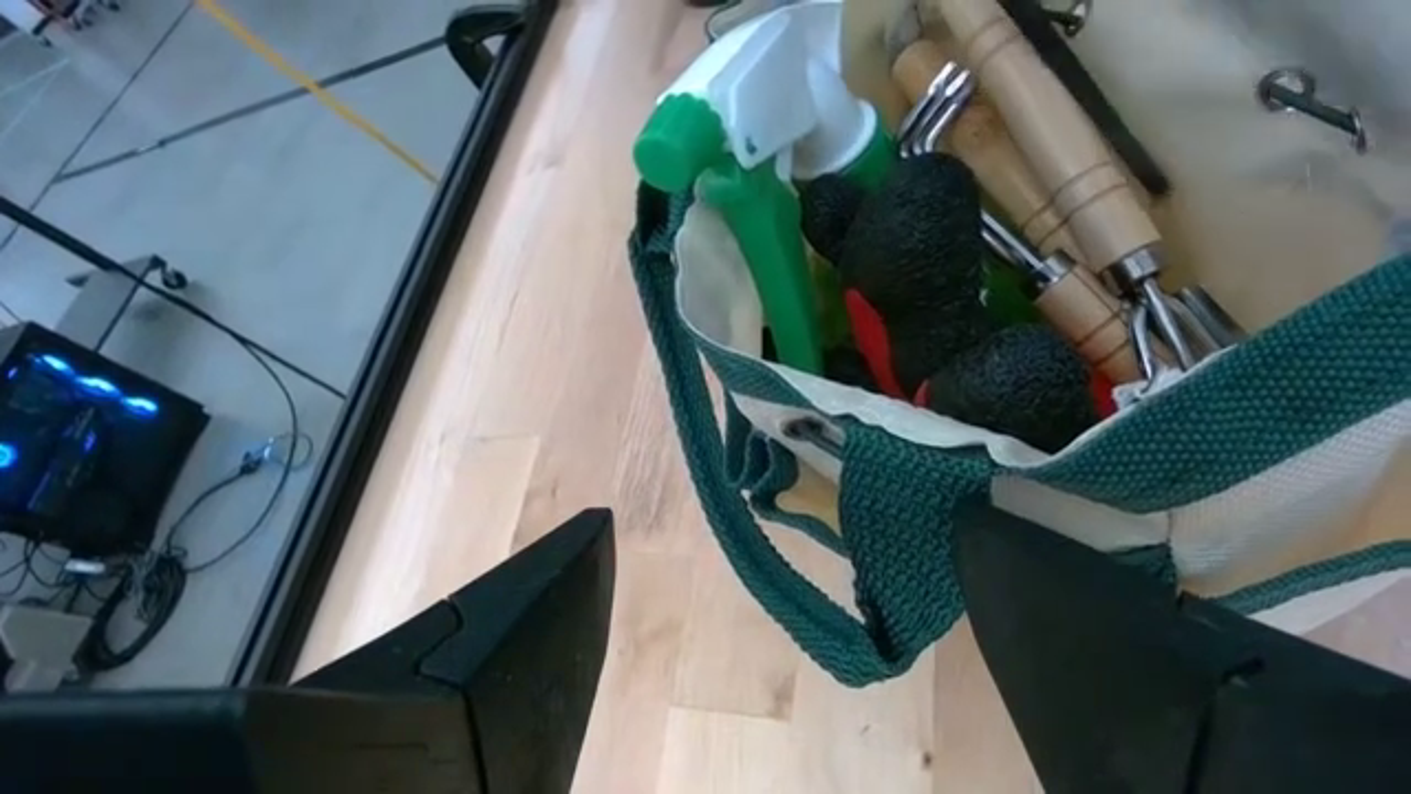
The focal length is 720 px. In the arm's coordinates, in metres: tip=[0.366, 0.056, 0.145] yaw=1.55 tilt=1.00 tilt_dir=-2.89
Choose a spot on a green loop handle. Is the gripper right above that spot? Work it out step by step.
Green loop handle: pixel (882, 585)
Going straight down, the gripper lands at: (928, 714)
Gap right in the picture: about 0.011 m (as if seen from straight overhead; perspective puts the point's pixel left of the landing spot)
Gap up in the picture: about -0.003 m
Picture right, in the arm's axes = (cos(yaw), sin(yaw)) = (cos(1.55), sin(1.55)) = (0.021, 1.000)
Picture up, in the arm's axes = (-sin(yaw), cos(yaw)) = (-1.000, 0.021)
Move = gap right * picture right + gap up * picture up = 0.011 * (0.021, 1.000) + (-0.003) * (-1.000, 0.021) = (0.003, 0.011) m
Goal = tip + move = (0.366, 0.056) + (0.003, 0.011) = (0.369, 0.067) m
Distance to move = sqrt(0.003^2 + 0.011^2) = 0.011 m
Lined up (within 0.02 m)? 0.011 < 0.02, so yes
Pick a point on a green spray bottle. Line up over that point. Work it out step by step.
Green spray bottle: pixel (739, 155)
Going straight down, the gripper lands at: (928, 714)
Gap right in the picture: about -0.002 m
Gap up in the picture: about 0.083 m
Picture right, in the arm's axes = (cos(yaw), sin(yaw)) = (cos(1.55), sin(1.55)) = (0.021, 1.000)
Picture up, in the arm's axes = (-sin(yaw), cos(yaw)) = (-1.000, 0.021)
Move = gap right * picture right + gap up * picture up = -0.002 * (0.021, 1.000) + 0.083 * (-1.000, 0.021) = (-0.083, 0.000) m
Goal = tip + move = (0.366, 0.056) + (-0.083, 0.000) = (0.283, 0.056) m
Distance to move = sqrt((-0.083)^2 + 0.000^2) = 0.083 m
Lined up already (within 0.02 m)? 0.083 >= 0.02, so no
